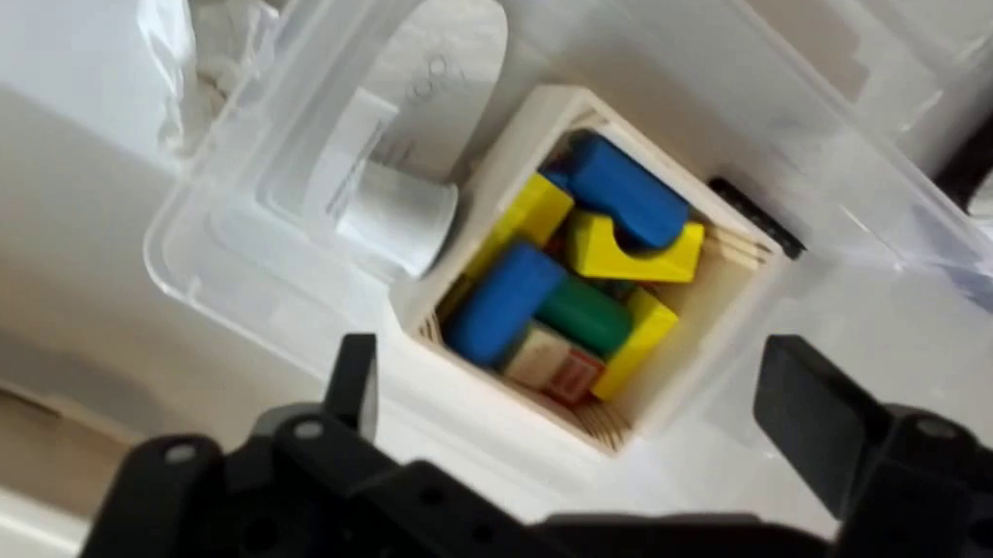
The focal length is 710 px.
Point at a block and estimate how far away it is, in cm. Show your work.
Location: (587, 313)
Opposite edges: (572, 341), (601, 293)
Apparent span = sqrt((601 - 572)^2 + (341 - 293)^2) = 56 px
True span: about 2.9 cm
Depth = focal length * true span / apparent span = 710 * 2.9 / 56 = 36.8 cm
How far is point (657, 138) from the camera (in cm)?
38.4
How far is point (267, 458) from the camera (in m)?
0.114
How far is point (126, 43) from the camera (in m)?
0.320
